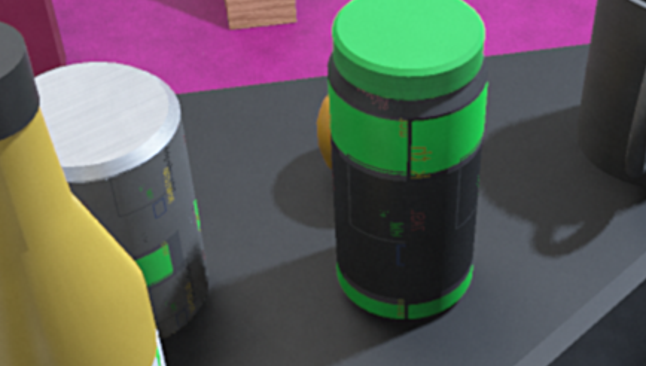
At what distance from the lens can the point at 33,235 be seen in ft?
1.000

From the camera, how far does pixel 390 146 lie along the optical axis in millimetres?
436

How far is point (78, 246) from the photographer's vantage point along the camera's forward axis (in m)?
0.317

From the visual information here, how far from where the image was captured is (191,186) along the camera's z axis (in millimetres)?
484

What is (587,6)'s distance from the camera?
2160mm

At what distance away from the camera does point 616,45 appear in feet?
1.748
